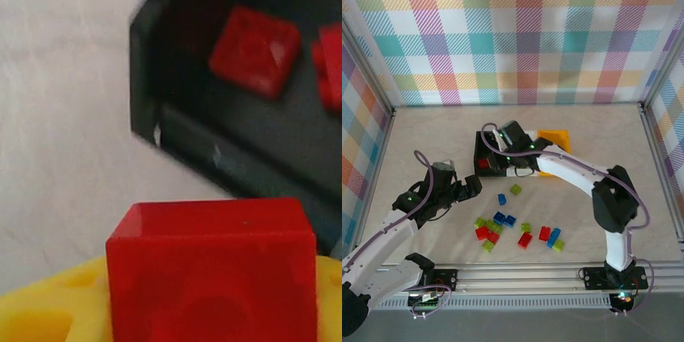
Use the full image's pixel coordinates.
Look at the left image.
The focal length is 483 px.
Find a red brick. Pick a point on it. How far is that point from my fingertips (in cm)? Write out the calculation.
Where the fingertips would meet: at (215, 282), depth ≈ 9.3 cm
Red brick: at (211, 289), depth ≈ 7.0 cm
Forward = object depth − fingertip depth = 7.0 − 9.3 = -2.3 cm
Right of the fingertips ≈ -0.1 cm
Down from the fingertips ≈ -0.8 cm
Straight-line distance = √(forward² + right² + down²) = √((-2.3)² + (-0.1)² + (-0.8)²) = 2.4 cm
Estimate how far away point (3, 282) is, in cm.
26.1
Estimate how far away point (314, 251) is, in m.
0.07
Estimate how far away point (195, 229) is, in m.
0.07
